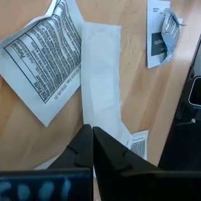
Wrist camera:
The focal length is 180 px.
**Question:** How far apart are the fingertips and the long pale strip at (101, 67)? Tell me briefly.
**Answer:** Estimated at 4.3 cm.

**Question:** Please estimate the fingertips' distance from the square printed packet at (43, 56). Tell me briefly.
**Answer:** Roughly 5.4 cm.

